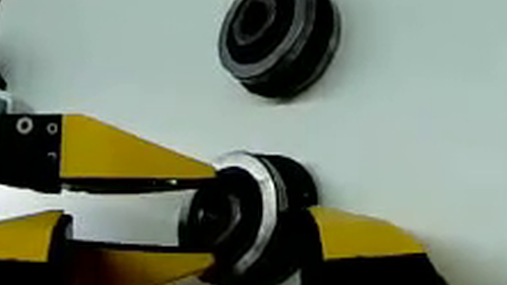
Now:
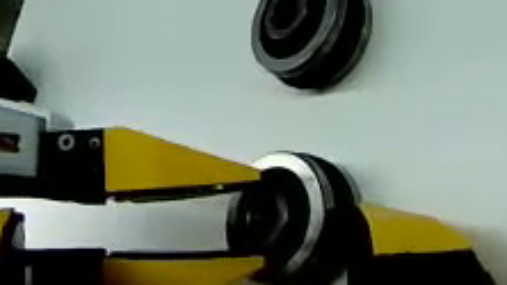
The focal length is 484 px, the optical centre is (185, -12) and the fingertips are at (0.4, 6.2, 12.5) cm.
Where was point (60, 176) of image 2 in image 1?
[15, 159]
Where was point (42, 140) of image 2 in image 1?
[1, 122]
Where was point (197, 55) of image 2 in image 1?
[162, 59]
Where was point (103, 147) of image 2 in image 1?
[61, 133]
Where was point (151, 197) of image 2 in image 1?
[106, 188]
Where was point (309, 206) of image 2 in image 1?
[262, 208]
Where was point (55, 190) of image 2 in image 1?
[11, 174]
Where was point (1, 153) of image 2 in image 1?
out of view
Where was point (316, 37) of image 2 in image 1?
[282, 44]
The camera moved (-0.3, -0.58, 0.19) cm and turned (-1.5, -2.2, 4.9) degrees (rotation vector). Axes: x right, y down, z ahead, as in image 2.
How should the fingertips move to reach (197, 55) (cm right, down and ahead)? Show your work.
Same point in image 1: (162, 59)
Lens distortion: too large to triangulate
Estimated depth: about 24.1 cm
Right of the camera = (x - centre x) * depth / focal length = (197 - 185) * 24.1 / 484 = 0.6 cm
Down from the camera = (y - centre y) * depth / focal length = (55 - (-12)) * 24.1 / 484 = 3.3 cm
Offset = (right, down, depth) - fingertips = (0.6, 3.3, 24.1) - (0.4, 6.2, 12.5) = (0.2, -2.9, 11.6) cm
Between the fingers? no
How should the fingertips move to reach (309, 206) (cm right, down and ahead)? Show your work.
Same point in image 1: (262, 208)
Lens distortion: too large to triangulate
Estimated depth: about 12.1 cm
Right of the camera: about 3.4 cm
Down from the camera: about 6.1 cm
Offset = (right, down, depth) - fingertips = (3.4, 6.1, 12.1) - (0.4, 6.2, 12.5) = (3.0, -0.1, -0.4) cm
Between the fingers? maybe
